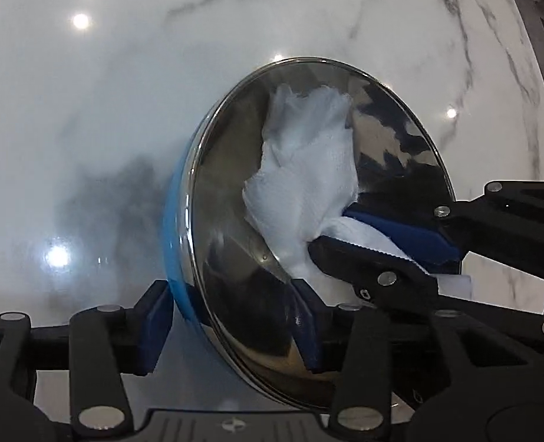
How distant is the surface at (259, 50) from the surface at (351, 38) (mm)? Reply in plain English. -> Going straight from the surface at (351, 38) to the surface at (259, 50) covers 81 millimetres.
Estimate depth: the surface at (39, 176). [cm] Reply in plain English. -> The surface at (39, 176) appears at a camera distance of 16.1 centimetres.
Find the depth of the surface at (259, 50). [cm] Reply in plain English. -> From the viewpoint of this photo, the surface at (259, 50) is 23.1 centimetres away.
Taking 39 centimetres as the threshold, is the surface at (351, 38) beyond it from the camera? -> No
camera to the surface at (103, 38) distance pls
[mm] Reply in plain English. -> The surface at (103, 38) appears at a camera distance of 184 millimetres.
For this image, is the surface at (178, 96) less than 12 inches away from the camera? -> Yes
